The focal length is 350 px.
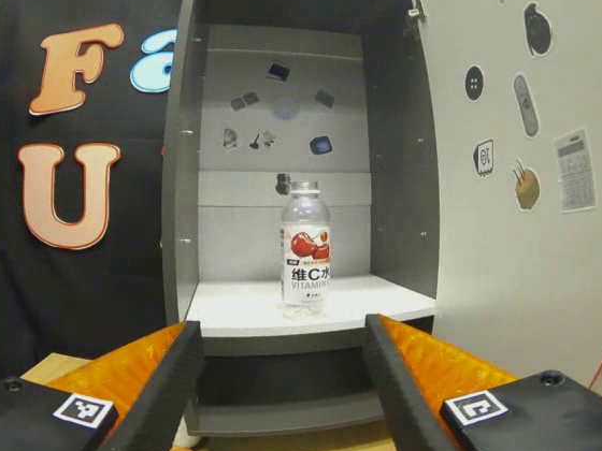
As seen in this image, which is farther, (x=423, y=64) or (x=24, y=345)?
(x=24, y=345)

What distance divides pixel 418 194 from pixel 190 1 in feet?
1.531

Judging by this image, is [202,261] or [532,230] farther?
[202,261]

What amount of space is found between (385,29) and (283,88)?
260mm

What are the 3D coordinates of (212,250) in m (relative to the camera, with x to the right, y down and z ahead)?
(-0.172, 0.060, 0.657)

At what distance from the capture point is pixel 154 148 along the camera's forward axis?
778mm

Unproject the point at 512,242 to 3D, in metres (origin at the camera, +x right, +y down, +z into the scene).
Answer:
(0.219, 0.029, 0.311)

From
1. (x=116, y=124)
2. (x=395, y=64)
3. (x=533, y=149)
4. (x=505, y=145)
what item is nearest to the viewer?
(x=533, y=149)

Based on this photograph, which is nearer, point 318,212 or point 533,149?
point 533,149

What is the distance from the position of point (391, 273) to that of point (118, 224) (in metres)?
0.641

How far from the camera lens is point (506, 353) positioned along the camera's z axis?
0.304 meters

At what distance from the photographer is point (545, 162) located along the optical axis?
10.15 inches

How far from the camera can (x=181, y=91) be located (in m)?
0.352

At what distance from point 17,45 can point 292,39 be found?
88.8 centimetres

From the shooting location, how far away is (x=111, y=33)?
73.7 cm

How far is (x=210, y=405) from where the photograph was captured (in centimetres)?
48.6

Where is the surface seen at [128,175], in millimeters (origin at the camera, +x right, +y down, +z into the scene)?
(-428, -128, 768)

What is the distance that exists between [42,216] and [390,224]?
33.55 inches

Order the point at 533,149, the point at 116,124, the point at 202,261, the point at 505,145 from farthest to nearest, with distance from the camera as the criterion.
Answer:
the point at 116,124
the point at 202,261
the point at 505,145
the point at 533,149

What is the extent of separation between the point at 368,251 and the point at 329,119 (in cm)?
33.1

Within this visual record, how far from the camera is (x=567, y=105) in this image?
21.9cm

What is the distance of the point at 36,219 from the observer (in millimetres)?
723

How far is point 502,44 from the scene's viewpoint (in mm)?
276
